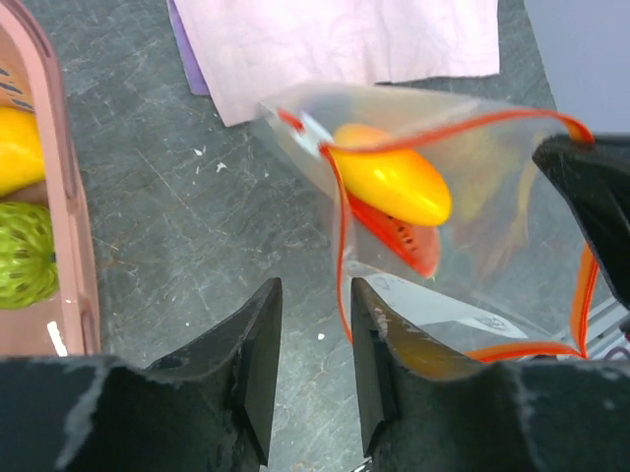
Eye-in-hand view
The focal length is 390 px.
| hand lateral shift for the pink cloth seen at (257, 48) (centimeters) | left: 6 |
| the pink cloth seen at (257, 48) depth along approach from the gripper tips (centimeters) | 31 |
